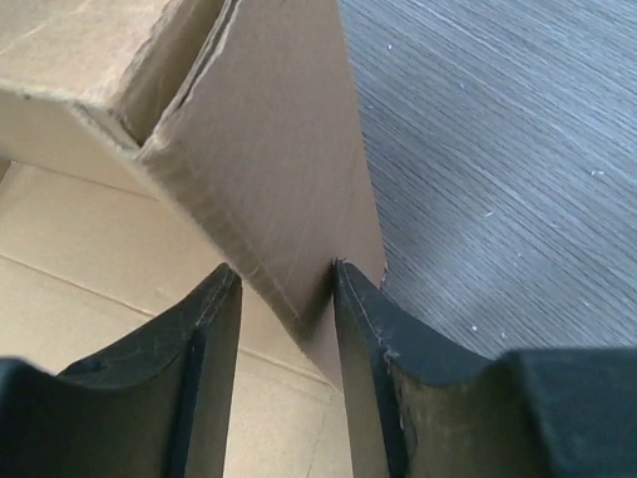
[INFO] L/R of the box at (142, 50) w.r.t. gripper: left
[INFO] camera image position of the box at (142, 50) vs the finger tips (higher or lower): higher
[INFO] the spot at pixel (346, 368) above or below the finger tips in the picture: below
